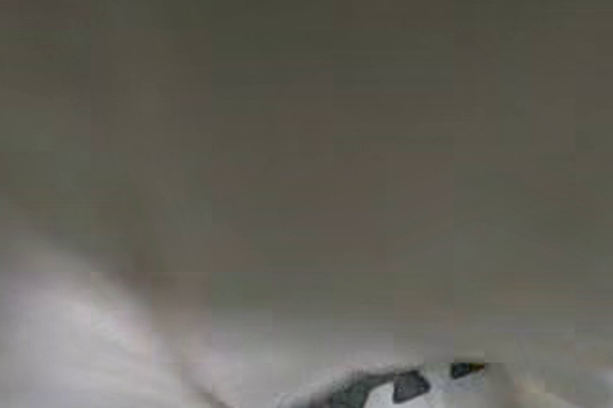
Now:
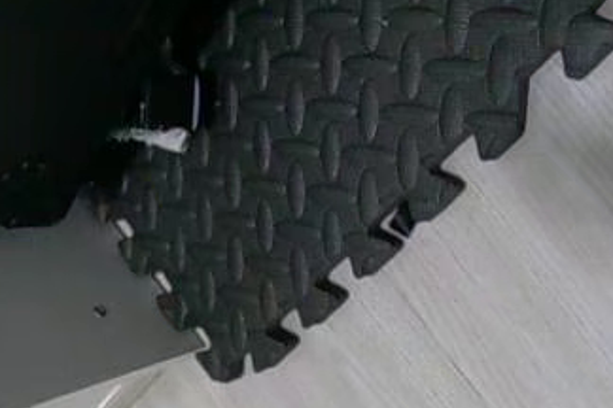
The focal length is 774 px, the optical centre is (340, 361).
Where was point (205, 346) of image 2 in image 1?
out of view
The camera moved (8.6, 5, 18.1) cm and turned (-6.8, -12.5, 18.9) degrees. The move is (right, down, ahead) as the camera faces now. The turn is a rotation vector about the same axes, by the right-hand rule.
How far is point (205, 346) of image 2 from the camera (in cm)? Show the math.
In image 1: out of view, so can't triangulate
Depth ≈ 63.0 cm
